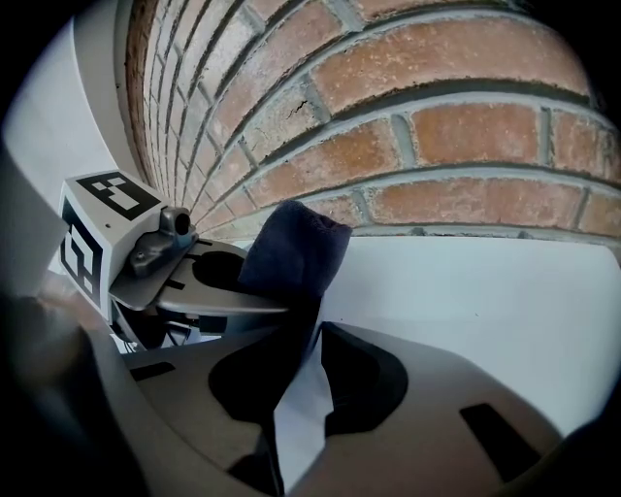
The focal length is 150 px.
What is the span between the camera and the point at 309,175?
0.159m

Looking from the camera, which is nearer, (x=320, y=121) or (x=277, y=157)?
(x=320, y=121)

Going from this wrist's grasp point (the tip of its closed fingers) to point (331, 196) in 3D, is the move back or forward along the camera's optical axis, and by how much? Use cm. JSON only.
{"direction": "forward", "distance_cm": 6.0}

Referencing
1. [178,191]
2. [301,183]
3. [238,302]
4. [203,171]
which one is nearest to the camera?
[238,302]

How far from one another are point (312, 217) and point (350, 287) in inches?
3.62

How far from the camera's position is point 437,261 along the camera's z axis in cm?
11.3

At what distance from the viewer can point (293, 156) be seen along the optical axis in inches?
5.87

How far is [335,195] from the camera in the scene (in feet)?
0.534

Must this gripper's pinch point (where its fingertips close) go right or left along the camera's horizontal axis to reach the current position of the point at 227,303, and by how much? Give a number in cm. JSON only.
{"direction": "left", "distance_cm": 4.7}

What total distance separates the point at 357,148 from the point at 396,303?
14.4cm

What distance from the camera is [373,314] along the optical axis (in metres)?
0.123

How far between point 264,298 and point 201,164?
0.330 metres

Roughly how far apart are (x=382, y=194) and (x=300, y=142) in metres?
0.100

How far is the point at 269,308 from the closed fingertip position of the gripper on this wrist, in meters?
0.026

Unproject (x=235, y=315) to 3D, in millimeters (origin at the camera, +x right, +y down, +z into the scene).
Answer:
(-49, 43, 84)

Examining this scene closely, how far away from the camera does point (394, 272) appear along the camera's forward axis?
0.443ft

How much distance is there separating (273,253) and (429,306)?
13.3cm

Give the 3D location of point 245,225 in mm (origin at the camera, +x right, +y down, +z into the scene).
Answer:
(-166, -61, 351)

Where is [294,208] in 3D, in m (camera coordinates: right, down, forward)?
(-0.011, -0.030, 0.103)

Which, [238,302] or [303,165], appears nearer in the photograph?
[238,302]

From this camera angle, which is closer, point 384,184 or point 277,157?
point 384,184

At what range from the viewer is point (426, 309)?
0.320ft

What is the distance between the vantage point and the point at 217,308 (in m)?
0.079

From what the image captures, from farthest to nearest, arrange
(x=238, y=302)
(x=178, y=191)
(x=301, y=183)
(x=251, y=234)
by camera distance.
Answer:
(x=178, y=191), (x=251, y=234), (x=301, y=183), (x=238, y=302)

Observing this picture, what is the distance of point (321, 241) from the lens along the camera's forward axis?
0.336 ft

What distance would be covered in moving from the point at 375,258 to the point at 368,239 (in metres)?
0.032

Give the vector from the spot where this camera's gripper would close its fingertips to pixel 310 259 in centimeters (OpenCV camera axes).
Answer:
(0.7, -4.6, -0.2)
